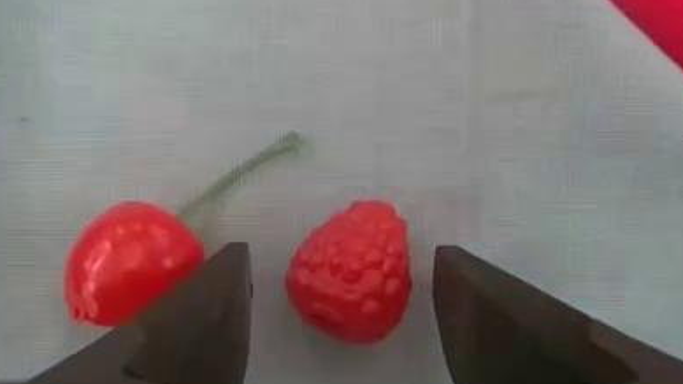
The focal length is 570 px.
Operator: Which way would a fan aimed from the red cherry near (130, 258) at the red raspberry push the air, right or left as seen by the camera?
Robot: right
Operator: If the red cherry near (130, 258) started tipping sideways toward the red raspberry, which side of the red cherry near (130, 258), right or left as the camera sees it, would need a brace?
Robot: right
